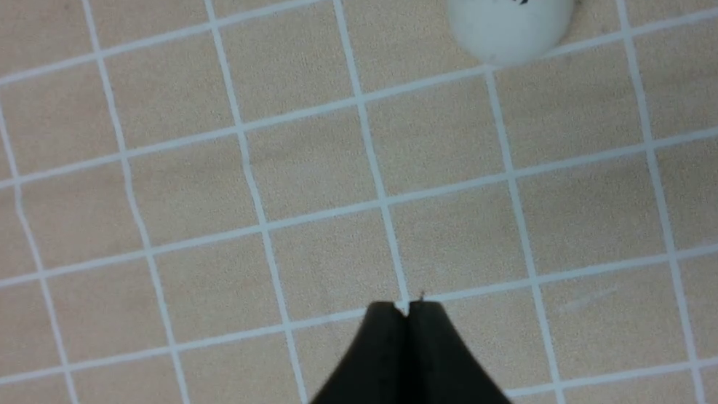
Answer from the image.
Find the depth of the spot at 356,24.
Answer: Depth: 23.7 cm.
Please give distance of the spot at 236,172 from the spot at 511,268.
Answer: I get 10.9 cm.
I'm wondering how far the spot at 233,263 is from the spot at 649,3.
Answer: Looks like 17.6 cm.
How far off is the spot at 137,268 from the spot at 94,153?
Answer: ~4.7 cm
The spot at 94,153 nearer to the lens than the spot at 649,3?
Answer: no
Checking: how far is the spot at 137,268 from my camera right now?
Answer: That's 26.3 cm.
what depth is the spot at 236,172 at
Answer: 25.1 cm, roughly.
